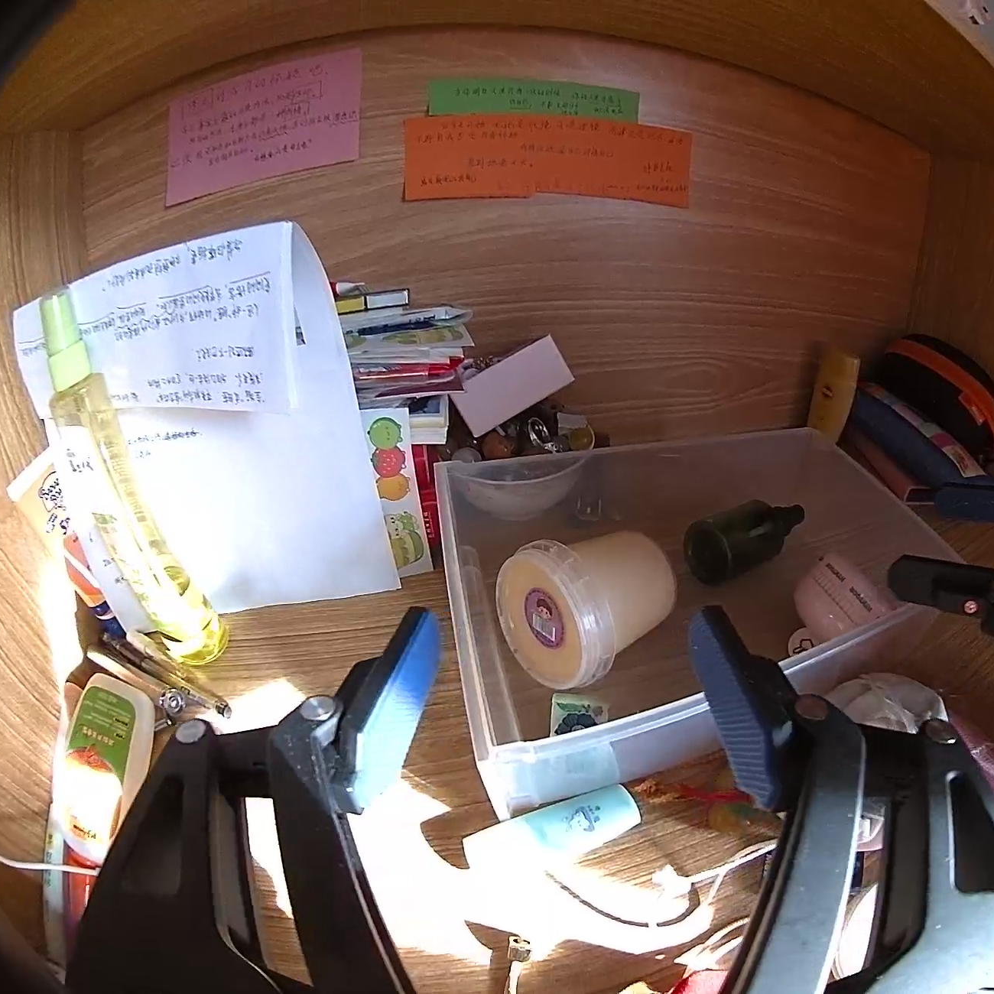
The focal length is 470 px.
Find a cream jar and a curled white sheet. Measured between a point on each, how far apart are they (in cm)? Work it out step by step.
Cream jar: at (590, 605), depth ≈ 18.5 cm
Curled white sheet: at (261, 459), depth ≈ 19.9 cm
Difference across the image ≈ 17.3 cm
Depth difference = 19.9 − 18.5 = 1.4 cm
Total distance = √(difference across the image² + depth difference²) = √(17.3² + 1.4²) = 17.4 cm
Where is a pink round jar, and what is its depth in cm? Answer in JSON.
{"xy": [835, 593], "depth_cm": 19.5}
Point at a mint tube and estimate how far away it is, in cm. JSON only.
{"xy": [560, 823], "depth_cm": 15.3}
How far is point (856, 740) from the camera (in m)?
0.06
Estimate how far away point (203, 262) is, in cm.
11.2
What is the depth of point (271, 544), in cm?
22.6
